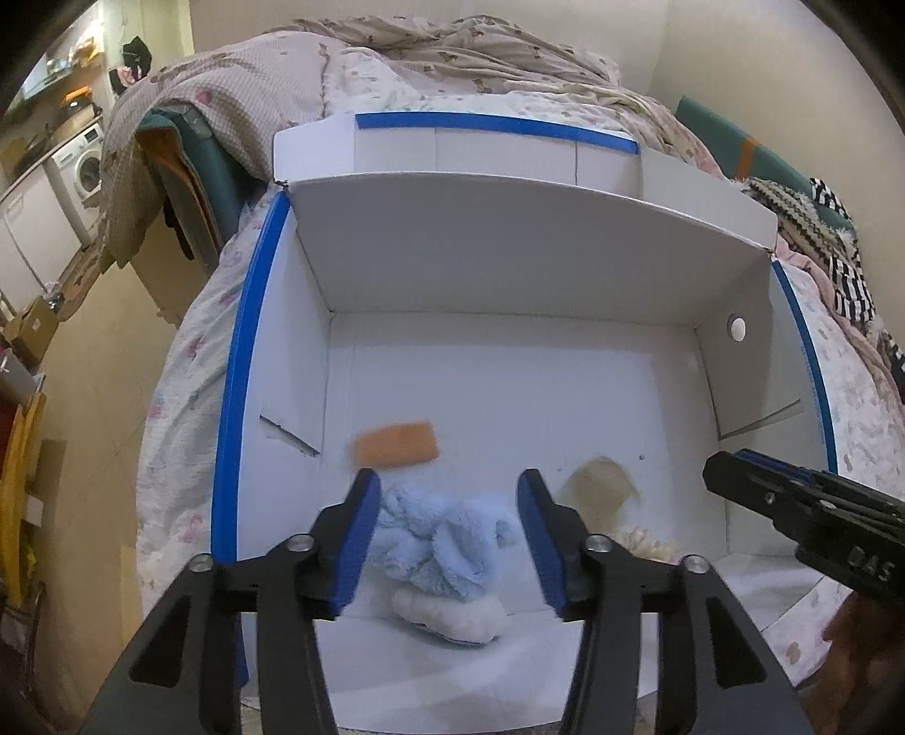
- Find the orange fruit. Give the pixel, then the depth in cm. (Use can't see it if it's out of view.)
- can't see it
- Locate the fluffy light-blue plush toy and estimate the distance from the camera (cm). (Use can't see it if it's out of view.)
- (445, 544), 16.2 centimeters
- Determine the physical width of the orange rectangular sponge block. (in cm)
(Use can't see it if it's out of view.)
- 2.9 centimeters.
